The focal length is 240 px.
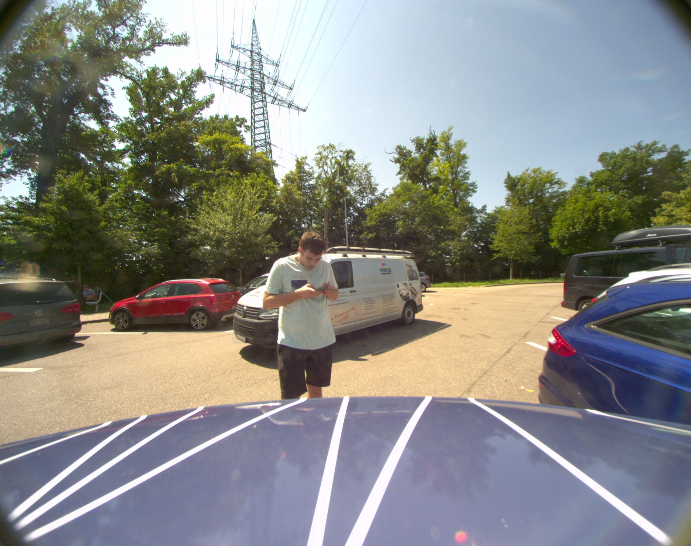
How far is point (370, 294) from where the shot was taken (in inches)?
221

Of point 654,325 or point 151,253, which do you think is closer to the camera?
point 654,325

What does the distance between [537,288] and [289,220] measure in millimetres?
22673

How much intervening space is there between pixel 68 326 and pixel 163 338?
1.84 meters

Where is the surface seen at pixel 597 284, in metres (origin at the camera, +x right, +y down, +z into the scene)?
(6.37, 0.23, 6.17)

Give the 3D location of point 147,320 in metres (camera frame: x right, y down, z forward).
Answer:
(-5.74, 1.28, 6.97)

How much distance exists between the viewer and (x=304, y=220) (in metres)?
28.7

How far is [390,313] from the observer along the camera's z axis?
19.9ft

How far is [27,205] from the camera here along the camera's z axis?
17830mm

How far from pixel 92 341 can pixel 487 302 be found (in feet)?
49.1

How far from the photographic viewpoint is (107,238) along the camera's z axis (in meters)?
12.8

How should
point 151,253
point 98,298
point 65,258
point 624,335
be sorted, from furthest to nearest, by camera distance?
point 151,253
point 65,258
point 98,298
point 624,335

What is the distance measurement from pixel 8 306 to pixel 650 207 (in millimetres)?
76449

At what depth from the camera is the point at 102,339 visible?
6.84 metres

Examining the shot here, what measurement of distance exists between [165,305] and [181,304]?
0.48 metres

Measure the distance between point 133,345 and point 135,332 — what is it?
73.2 inches

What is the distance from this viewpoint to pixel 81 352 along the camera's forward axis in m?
5.67

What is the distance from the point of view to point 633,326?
1.46 meters

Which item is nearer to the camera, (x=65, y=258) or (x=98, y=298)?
(x=98, y=298)

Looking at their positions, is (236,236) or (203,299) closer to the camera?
(203,299)

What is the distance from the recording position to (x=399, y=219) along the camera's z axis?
29.0 metres

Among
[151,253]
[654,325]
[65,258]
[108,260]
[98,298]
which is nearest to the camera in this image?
[654,325]

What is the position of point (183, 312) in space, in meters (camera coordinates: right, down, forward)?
(-4.62, 1.03, 6.85)
